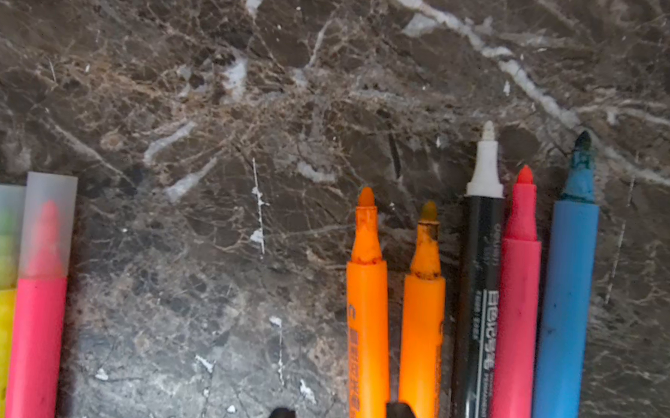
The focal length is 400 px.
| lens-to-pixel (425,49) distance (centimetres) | 15.7 |
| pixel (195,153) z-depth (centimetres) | 15.7 |
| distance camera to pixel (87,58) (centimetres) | 15.6 |
